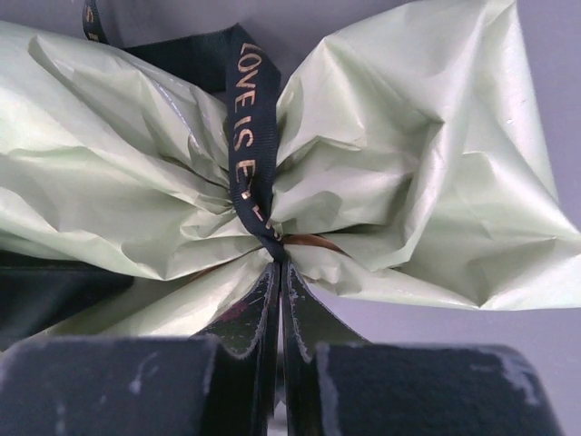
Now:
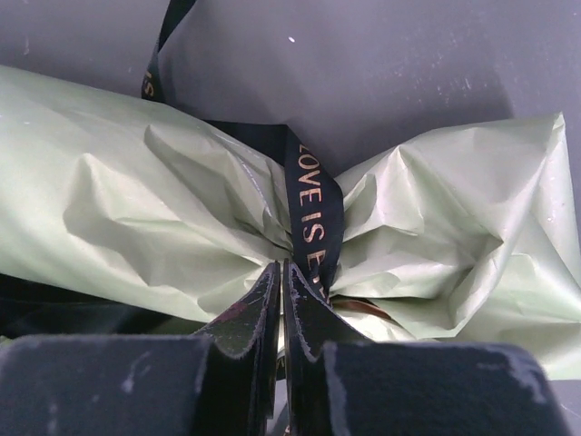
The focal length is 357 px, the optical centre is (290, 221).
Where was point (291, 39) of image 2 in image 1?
out of view
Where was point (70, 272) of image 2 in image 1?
out of view
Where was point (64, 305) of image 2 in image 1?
out of view
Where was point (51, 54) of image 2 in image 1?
out of view
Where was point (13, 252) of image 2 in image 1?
out of view
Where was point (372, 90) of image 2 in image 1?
hidden
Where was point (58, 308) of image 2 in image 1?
out of view
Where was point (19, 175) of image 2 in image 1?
out of view
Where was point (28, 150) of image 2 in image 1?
out of view
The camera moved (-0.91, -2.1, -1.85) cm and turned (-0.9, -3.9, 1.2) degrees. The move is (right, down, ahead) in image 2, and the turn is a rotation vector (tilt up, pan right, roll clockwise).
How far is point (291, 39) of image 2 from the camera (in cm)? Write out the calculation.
Same point in image 1: out of view, so can't triangulate
Depth by eye ≈ 17.1 cm
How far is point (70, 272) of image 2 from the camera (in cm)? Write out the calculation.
Same point in image 1: out of view, so can't triangulate
Depth by eye ≈ 14.6 cm
